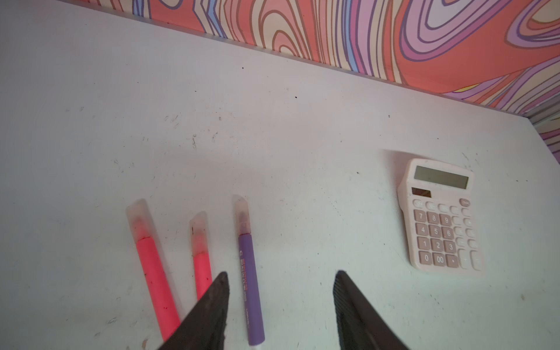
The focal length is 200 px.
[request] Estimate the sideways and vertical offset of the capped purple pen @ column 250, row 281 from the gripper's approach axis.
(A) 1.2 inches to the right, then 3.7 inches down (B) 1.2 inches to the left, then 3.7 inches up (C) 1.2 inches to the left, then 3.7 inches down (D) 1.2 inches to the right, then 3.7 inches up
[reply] (C) 1.2 inches to the left, then 3.7 inches down
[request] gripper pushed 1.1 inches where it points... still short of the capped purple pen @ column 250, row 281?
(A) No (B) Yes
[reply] (B) Yes
